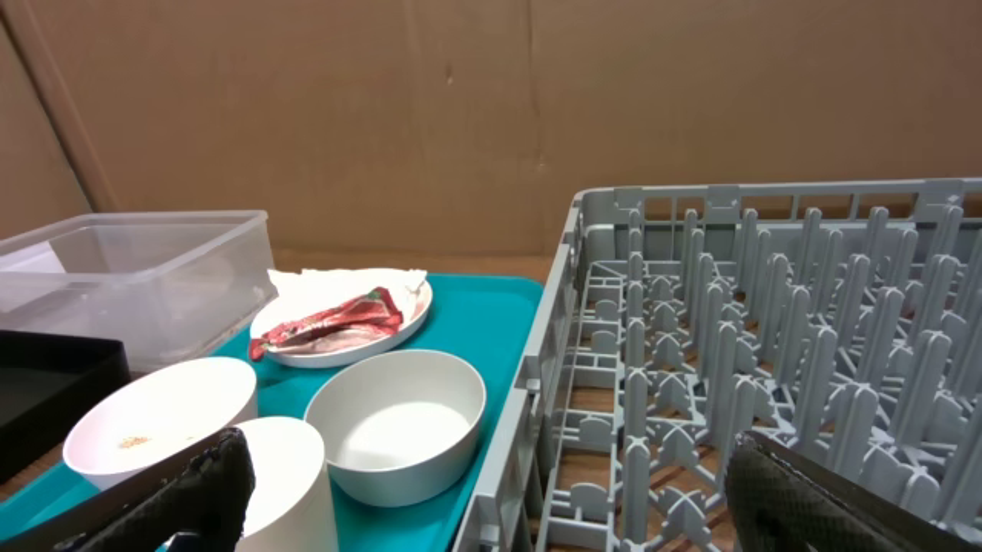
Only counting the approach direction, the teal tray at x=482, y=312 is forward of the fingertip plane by 15 inches.
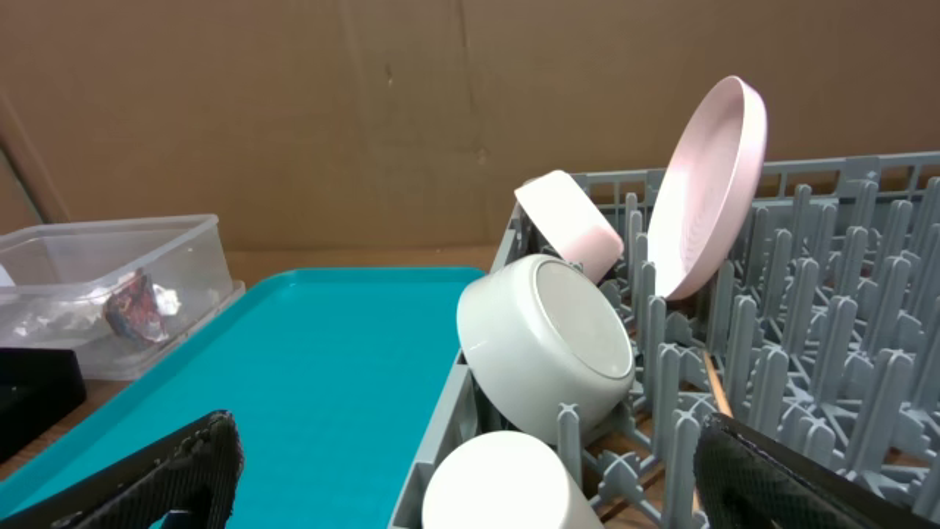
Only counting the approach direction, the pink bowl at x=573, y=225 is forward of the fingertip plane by 12 inches.
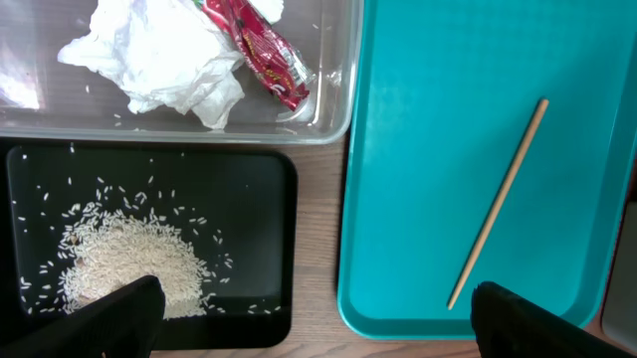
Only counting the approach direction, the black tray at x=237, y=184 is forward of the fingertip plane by 8 inches.
